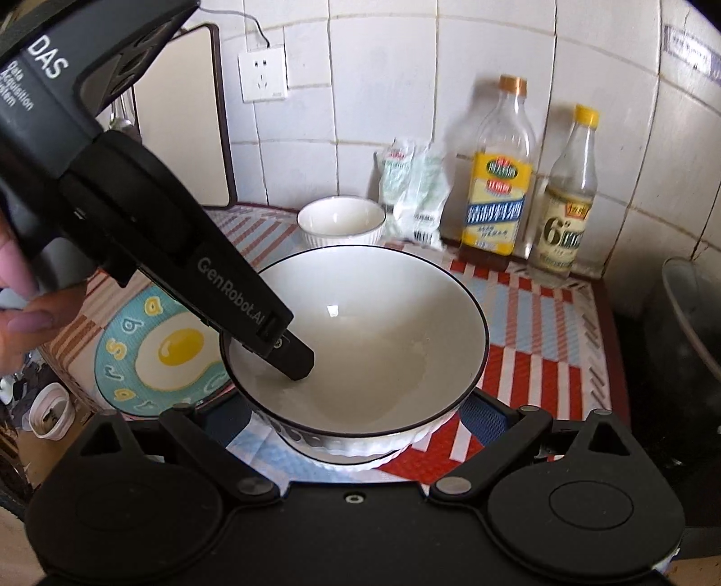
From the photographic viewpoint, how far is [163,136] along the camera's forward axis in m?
0.51

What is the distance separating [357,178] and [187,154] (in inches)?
12.90

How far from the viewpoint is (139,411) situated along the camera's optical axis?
240 millimetres

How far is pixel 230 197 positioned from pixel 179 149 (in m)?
0.15

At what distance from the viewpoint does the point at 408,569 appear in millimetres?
38

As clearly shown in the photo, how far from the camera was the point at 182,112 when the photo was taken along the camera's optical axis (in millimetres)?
462

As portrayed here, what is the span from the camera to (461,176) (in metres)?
0.42

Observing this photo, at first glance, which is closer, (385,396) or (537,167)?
(385,396)

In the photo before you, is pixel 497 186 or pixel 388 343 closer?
pixel 388 343

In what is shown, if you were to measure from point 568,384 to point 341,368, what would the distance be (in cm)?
27.7

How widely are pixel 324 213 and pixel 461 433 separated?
34.1 cm

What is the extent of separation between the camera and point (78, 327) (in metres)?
0.36

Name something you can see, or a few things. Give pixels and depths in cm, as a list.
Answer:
- held bowl (360, 342): 16.1 cm
- wall socket (262, 73): 40.8 cm

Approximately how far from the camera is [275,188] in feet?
1.83

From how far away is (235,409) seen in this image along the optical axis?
0.345 feet

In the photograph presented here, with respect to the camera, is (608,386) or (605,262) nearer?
(608,386)

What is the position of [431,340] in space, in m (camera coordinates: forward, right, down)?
(0.151, 0.036, 0.013)

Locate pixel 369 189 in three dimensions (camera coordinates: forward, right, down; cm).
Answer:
(49.8, 2.6, -19.4)
